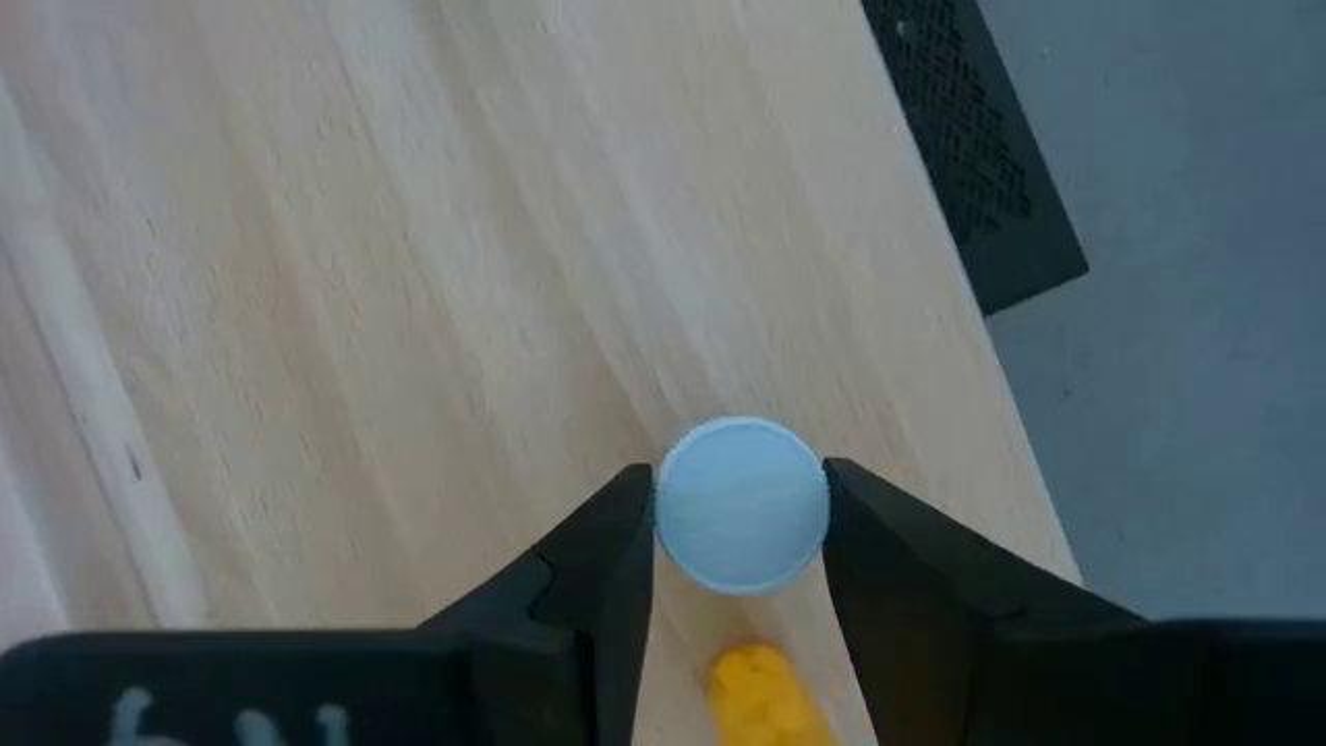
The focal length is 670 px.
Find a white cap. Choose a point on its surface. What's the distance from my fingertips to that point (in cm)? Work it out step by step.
Where the fingertips would meet: pixel (737, 489), depth ≈ 10.9 cm
White cap: pixel (742, 483), depth ≈ 10.0 cm
Forward = object depth - fingertip depth = 10.0 - 10.9 = -0.9 cm
Right of the fingertips ≈ 0.0 cm
Down from the fingertips ≈ -0.2 cm
Distance = sqrt(forward^2 + right^2 + down^2) = sqrt((-0.9)^2 + 0.0^2 + (-0.2)^2) = 0.9 cm
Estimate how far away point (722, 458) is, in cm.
10.0
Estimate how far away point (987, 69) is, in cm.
60.1
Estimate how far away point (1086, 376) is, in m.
1.053
